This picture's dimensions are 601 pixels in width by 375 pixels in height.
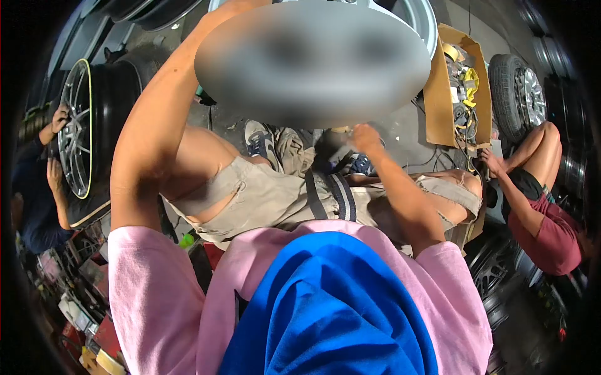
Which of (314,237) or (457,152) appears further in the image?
(457,152)

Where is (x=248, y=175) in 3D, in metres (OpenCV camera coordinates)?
(-0.102, -0.035, 0.334)

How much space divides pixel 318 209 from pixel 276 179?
0.11 meters

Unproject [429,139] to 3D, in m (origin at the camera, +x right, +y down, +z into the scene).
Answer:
(0.463, -0.211, 0.592)

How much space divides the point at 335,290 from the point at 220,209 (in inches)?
8.10

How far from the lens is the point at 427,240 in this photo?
0.30m

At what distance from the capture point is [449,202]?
335 mm

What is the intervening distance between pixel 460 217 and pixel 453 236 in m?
0.54

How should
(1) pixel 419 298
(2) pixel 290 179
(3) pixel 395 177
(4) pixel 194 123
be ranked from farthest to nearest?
(4) pixel 194 123 > (2) pixel 290 179 > (3) pixel 395 177 > (1) pixel 419 298

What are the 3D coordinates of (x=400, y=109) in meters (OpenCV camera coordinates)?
(0.359, -0.325, 0.613)

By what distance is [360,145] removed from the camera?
1.482 ft

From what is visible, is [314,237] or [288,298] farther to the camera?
[314,237]

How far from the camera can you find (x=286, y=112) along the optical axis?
619 mm

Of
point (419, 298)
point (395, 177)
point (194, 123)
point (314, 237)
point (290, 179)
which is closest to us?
point (419, 298)

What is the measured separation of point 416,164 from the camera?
696 millimetres

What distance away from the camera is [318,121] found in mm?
634

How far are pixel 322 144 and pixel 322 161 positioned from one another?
0.07 m

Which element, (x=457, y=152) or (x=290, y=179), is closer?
(x=290, y=179)

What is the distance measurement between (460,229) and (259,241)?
0.86m

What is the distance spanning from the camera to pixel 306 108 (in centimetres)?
61.2

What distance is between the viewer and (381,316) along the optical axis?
5.92 inches

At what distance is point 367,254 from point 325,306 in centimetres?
9.0

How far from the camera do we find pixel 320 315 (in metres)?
0.16
